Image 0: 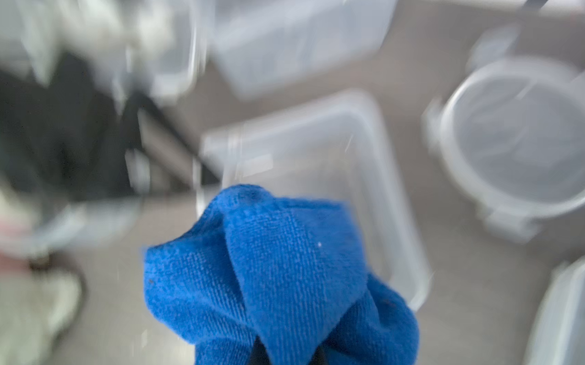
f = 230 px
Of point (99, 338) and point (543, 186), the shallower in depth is point (543, 186).
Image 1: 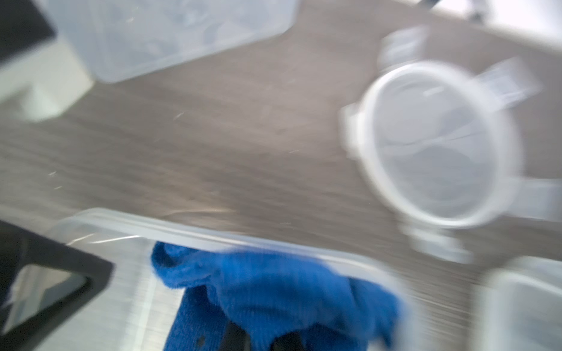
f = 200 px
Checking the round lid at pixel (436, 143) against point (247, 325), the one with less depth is point (247, 325).
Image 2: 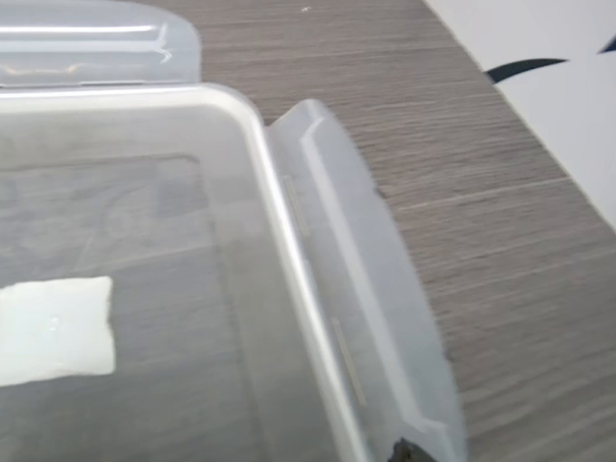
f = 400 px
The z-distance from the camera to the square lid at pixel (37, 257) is 0.117m.
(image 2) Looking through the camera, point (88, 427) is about 0.100m away.
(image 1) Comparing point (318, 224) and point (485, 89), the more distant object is point (485, 89).
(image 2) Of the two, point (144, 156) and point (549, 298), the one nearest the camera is point (144, 156).
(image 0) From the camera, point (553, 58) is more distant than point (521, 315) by 0.046m.
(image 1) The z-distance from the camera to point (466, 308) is 0.175m.
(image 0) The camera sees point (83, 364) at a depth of 0.265m.
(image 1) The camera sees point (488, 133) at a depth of 0.208m.
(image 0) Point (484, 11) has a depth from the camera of 0.272m.
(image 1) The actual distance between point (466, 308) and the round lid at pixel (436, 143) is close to 0.134m.
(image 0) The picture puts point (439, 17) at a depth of 0.281m.
